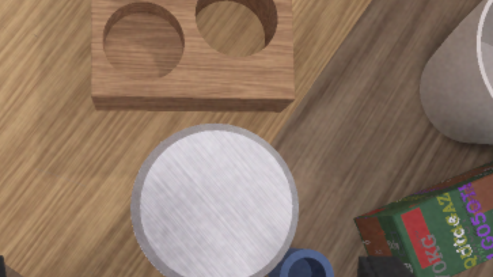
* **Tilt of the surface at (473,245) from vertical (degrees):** 90
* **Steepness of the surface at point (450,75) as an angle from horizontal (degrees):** 82
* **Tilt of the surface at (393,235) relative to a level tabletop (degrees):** 89
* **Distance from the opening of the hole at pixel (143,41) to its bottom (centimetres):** 1.6
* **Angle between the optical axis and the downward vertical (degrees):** 14
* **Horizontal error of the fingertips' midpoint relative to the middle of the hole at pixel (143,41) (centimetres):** 12.4
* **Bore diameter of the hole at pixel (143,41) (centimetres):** 4.6
